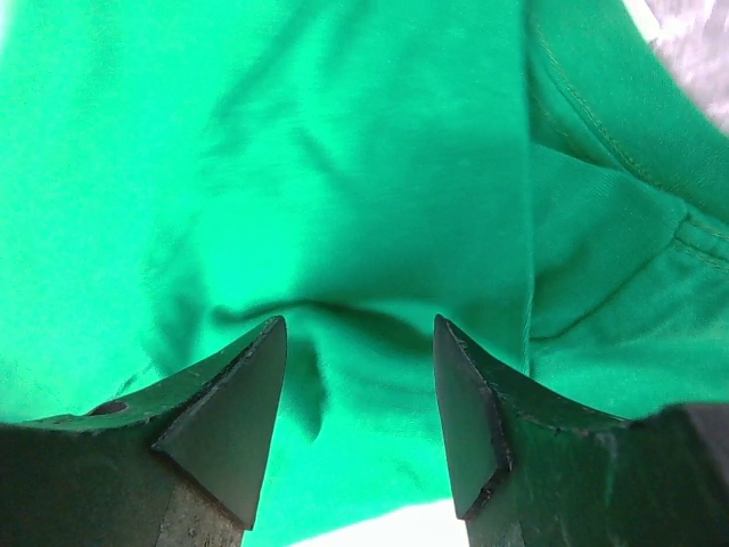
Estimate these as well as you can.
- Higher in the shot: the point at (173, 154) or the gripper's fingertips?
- the point at (173, 154)
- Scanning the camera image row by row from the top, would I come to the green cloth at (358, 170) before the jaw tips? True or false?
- true
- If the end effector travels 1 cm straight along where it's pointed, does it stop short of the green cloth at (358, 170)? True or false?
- true
